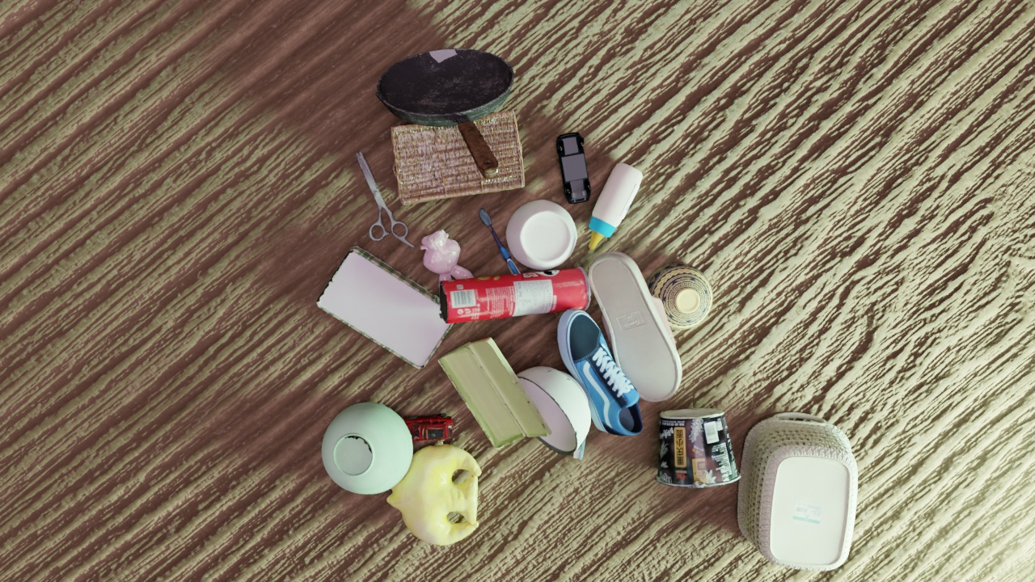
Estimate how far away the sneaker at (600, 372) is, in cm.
118.2
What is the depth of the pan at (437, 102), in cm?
104.7
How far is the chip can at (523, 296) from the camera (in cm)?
117.0
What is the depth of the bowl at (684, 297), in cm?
122.2
